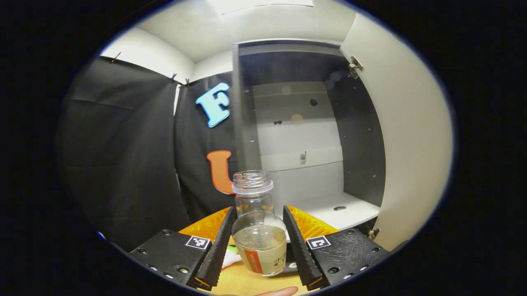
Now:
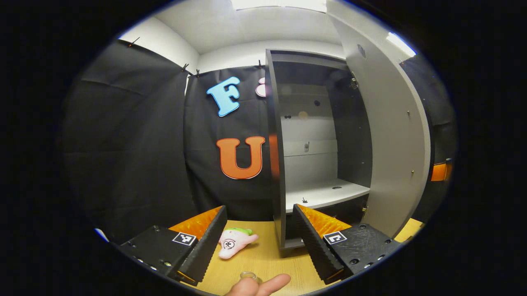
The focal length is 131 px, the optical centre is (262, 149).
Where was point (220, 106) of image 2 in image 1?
[209, 116]
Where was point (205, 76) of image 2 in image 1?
[194, 84]
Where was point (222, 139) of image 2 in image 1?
[212, 152]
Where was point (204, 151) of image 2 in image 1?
[195, 165]
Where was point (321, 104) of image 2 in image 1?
[319, 103]
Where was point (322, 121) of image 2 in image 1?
[321, 124]
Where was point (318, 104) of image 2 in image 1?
[315, 103]
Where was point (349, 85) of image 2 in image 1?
[348, 74]
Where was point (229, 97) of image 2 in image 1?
[219, 105]
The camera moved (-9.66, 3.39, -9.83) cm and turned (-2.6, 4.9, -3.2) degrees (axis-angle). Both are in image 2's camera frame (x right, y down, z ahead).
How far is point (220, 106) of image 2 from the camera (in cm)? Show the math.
Same point in image 1: (209, 116)
Lens distortion: too large to triangulate
Estimated depth ≈ 80.8 cm
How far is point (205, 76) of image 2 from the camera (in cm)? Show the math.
Same point in image 1: (194, 84)
Lens distortion: too large to triangulate
Estimated depth ≈ 83.8 cm
